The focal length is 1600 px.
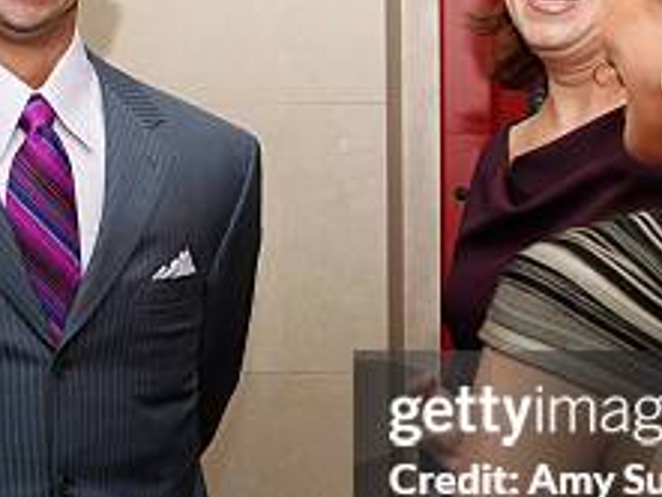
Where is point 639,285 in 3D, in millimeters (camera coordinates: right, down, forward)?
(181, 22, 966)

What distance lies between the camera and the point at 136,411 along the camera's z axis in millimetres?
1679

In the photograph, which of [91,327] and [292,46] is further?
[292,46]

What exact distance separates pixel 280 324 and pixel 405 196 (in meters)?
0.27

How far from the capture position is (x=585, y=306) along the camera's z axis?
97cm

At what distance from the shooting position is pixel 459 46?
232 centimetres

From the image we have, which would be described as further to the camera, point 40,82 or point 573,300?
point 40,82

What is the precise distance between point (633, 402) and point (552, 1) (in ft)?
3.50

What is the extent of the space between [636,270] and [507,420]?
0.39 feet

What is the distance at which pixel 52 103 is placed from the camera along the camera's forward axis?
178cm

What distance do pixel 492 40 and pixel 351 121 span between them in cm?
26

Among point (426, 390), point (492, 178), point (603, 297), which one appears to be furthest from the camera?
point (426, 390)

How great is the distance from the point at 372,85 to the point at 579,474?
56.2 inches

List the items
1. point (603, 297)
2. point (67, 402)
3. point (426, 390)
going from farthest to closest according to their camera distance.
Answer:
point (426, 390), point (67, 402), point (603, 297)

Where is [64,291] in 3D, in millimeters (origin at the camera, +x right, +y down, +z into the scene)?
(-283, 46, 1681)

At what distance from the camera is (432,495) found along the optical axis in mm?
2470

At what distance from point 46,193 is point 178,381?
0.25 metres

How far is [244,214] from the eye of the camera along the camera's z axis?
1940mm

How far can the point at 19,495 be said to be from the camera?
161 cm

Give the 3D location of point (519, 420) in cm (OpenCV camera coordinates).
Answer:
(11, 10, 99)

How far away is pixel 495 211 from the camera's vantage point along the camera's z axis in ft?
6.74

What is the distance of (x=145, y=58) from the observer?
7.99 feet

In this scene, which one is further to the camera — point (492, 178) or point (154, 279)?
point (492, 178)
